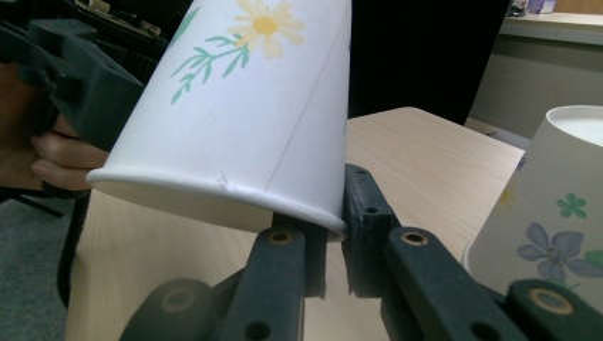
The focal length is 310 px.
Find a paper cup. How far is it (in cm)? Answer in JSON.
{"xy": [226, 157], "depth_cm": 7.3}
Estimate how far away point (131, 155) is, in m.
0.07
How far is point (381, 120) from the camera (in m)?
0.59
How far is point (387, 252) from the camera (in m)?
0.07
